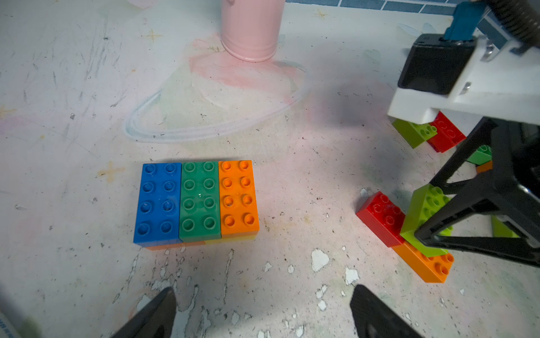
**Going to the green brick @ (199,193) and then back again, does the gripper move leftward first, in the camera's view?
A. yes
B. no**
A. yes

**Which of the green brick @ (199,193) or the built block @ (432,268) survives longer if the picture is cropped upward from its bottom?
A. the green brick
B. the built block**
A. the green brick

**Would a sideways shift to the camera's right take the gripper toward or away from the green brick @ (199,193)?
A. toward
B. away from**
B. away from

